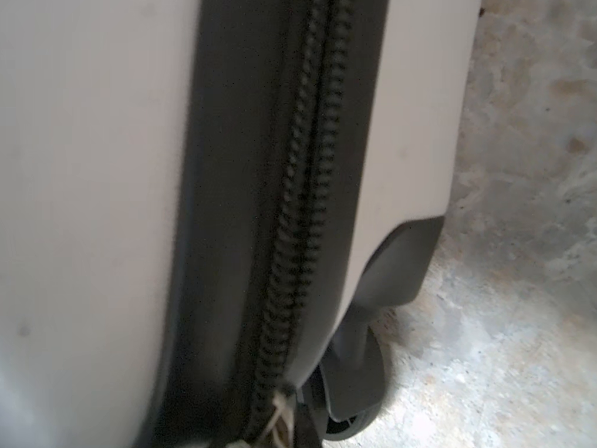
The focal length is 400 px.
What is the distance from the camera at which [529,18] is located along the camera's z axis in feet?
0.44

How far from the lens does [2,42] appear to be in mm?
41

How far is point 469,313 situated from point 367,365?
43mm

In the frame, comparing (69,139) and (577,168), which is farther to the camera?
(577,168)

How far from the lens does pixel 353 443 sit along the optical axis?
0.600 feet

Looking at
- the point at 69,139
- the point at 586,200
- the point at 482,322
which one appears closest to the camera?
the point at 69,139

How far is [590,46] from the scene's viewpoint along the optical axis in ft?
0.41

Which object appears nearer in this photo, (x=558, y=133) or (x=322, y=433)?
(x=558, y=133)

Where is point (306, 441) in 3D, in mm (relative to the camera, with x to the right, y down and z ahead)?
(1, 39, 79)

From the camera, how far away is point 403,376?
0.17 m

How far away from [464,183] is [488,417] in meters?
0.08

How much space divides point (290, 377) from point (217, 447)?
19 millimetres

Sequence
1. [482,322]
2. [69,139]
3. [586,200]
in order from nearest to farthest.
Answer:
1. [69,139]
2. [586,200]
3. [482,322]

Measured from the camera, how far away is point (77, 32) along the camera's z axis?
44mm

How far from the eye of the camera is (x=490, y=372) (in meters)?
0.15

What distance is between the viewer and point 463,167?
14.9 cm

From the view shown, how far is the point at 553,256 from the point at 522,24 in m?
0.07

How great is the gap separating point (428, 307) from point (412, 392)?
33 mm

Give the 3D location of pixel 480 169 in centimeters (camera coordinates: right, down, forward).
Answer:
(6.5, -1.8, 14.5)

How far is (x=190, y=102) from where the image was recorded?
5.3cm

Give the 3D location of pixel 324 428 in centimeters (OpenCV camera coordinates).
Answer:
(1.0, 7.4, 15.8)

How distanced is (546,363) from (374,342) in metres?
0.06
